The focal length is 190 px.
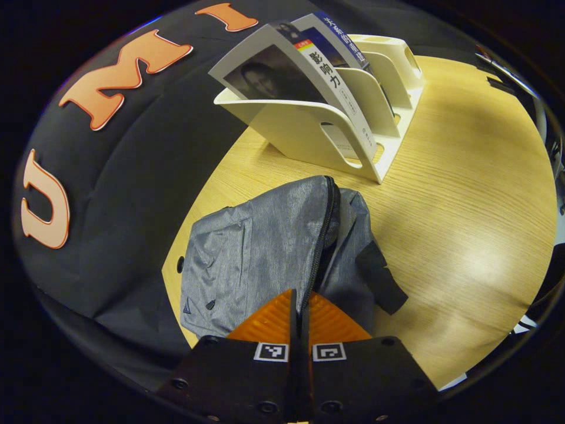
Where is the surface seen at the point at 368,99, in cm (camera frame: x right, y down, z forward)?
(10.2, -15.9, 17.6)

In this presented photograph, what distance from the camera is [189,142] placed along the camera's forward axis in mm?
474

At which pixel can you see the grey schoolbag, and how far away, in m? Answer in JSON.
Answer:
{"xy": [249, 247], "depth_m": 0.265}

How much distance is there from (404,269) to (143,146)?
2.021 ft

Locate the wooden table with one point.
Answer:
(467,194)

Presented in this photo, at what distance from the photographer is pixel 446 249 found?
0.136 metres

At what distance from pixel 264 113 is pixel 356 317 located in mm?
268

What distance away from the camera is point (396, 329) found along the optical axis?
131 mm

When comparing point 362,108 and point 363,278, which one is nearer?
point 363,278

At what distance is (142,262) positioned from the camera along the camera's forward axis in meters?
0.506

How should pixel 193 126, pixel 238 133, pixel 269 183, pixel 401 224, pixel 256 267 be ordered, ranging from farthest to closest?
1. pixel 238 133
2. pixel 193 126
3. pixel 269 183
4. pixel 256 267
5. pixel 401 224

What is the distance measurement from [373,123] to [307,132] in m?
0.108

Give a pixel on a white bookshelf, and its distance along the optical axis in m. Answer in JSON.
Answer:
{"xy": [302, 132], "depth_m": 0.202}

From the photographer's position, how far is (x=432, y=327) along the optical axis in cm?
10.7

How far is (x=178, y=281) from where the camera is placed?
449 mm

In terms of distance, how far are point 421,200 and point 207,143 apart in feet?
1.861

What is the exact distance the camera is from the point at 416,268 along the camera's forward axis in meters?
0.149

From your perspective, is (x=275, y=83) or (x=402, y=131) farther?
(x=402, y=131)

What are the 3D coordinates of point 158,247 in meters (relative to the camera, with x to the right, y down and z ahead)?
(-0.431, 0.133, 0.539)

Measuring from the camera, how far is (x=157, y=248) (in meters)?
0.539
